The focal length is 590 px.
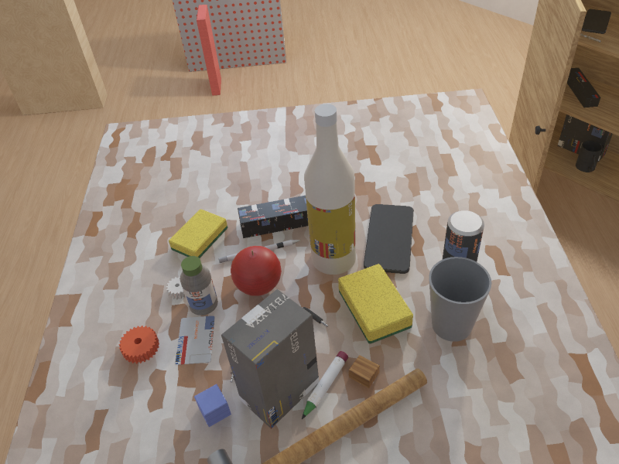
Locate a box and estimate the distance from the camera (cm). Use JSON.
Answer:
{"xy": [272, 356], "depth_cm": 71.5}

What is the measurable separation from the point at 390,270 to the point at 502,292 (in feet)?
0.593

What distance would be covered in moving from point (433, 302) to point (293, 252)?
288mm

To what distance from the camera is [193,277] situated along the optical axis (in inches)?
35.39

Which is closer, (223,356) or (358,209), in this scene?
(223,356)

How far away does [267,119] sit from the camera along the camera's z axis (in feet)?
4.344

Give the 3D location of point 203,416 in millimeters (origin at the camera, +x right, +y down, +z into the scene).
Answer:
(-144, 252, 810)

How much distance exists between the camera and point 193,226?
1064mm

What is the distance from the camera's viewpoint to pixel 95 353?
0.915 metres

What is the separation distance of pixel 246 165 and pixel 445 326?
0.554 metres

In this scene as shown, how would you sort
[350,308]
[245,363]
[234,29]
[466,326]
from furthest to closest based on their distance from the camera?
[234,29] > [350,308] > [466,326] > [245,363]

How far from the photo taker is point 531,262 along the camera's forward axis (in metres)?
0.985

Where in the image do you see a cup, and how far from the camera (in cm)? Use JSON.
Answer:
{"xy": [459, 288], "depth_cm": 89.3}

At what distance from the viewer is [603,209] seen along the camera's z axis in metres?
2.083

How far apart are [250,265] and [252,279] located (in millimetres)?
22

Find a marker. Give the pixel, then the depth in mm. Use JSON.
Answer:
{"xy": [325, 383], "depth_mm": 835}

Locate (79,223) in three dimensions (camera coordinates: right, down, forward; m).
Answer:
(-0.436, -0.015, 1.124)

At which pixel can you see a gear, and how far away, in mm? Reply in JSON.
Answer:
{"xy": [139, 344], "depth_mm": 899}

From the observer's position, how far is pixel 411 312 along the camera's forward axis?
2.917 ft

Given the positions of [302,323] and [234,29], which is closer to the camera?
[302,323]

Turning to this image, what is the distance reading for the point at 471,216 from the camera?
2.887 ft
